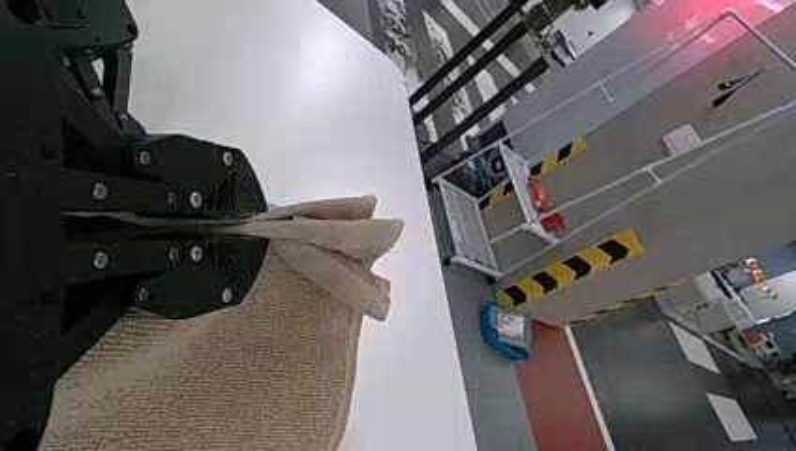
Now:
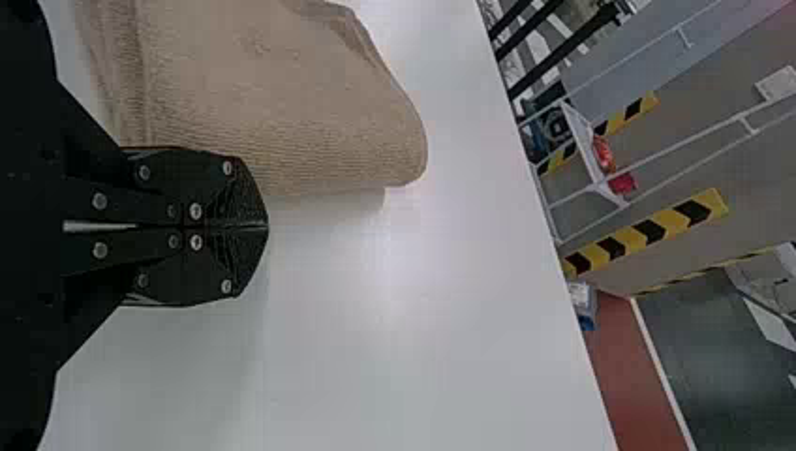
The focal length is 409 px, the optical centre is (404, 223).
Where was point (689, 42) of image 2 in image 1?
[610, 96]
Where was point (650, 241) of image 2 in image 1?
[578, 276]
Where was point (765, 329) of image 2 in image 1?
[687, 351]
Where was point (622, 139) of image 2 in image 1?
[555, 180]
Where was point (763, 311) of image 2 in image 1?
[686, 333]
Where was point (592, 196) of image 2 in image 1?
[526, 233]
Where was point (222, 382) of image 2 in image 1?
out of view
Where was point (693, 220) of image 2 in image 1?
[614, 258]
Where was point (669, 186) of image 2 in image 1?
[593, 227]
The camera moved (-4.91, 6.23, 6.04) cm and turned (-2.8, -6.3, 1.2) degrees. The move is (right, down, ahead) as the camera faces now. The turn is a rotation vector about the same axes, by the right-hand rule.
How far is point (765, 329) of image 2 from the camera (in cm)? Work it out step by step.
Match in image 1: (687, 351)
Lens distortion: small
Without the rotation = (687, 351) rotated by (2.8, 6.3, -1.2) degrees = (757, 333)
Disparity in x = 757 - 765 = -8 px, too small to triangulate
Depth ≈ 520.1 cm
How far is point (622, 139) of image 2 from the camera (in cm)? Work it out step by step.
Match in image 1: (555, 180)
Lens distortion: small
Without the rotation = (555, 180) rotated by (2.8, 6.3, -1.2) degrees = (609, 153)
Disparity in y = 153 - 139 = 14 px
Pixels from centre = 153 - 223 = -70 px
Depth = (focal length × move down - pixels from centre × move ahead) / disparity = (409 × 6.23 - (-70) × 6.04) / 14 = (2548.07 - (-422.8)) / 14 = 2970.87 / 14 = 212.2 cm
